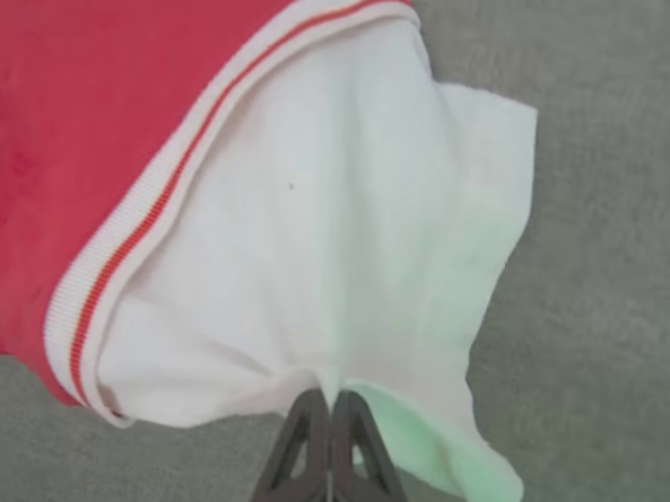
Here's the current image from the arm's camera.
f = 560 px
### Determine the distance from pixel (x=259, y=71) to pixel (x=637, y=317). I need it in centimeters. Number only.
12.4

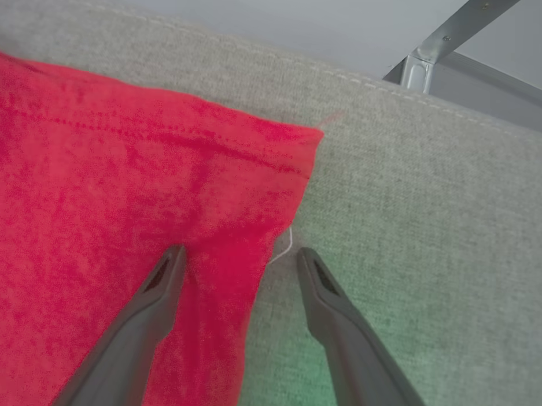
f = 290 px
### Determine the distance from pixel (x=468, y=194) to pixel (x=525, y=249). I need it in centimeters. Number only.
3.7

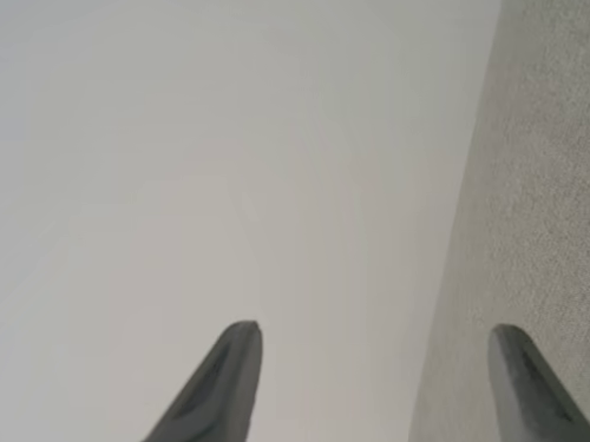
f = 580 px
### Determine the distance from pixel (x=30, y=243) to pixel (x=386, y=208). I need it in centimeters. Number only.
34.7

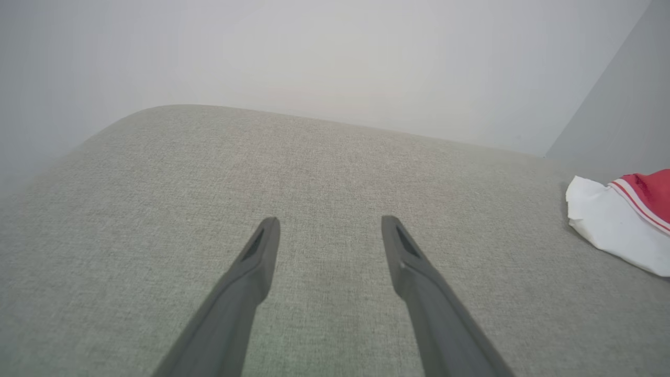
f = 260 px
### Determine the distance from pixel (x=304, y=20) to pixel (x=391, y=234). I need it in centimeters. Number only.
48.5

